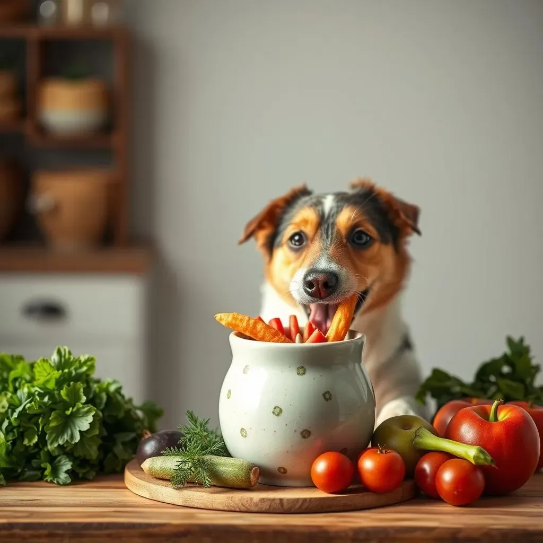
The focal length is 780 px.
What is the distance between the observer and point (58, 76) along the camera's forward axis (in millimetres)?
3361

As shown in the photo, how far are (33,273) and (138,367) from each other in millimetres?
533

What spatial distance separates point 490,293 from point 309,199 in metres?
2.18

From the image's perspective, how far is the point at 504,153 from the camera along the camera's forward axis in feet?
11.4

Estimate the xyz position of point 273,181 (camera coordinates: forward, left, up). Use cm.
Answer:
(349, -1, 40)

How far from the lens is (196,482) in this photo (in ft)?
2.89

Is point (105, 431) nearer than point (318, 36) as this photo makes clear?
Yes

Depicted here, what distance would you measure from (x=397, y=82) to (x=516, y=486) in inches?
109

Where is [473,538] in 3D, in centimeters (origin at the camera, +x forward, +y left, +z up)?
(77, -20, -26)

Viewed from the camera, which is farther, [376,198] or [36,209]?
[36,209]

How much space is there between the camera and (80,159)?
11.3 feet

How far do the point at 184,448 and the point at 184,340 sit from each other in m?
2.60

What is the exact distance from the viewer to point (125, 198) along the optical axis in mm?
3225

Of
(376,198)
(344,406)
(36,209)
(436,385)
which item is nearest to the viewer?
(344,406)

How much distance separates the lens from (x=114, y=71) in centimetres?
340

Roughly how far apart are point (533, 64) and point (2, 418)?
3.09 meters

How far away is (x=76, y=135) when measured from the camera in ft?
10.4

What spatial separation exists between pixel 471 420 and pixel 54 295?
2.33 m

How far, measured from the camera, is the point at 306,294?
4.33 ft

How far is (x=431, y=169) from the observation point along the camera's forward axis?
3467 mm

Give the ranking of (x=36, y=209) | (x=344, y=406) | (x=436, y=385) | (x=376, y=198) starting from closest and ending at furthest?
(x=344, y=406), (x=436, y=385), (x=376, y=198), (x=36, y=209)

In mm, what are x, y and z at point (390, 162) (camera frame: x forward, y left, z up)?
(3465, -524, 482)

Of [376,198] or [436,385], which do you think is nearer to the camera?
[436,385]
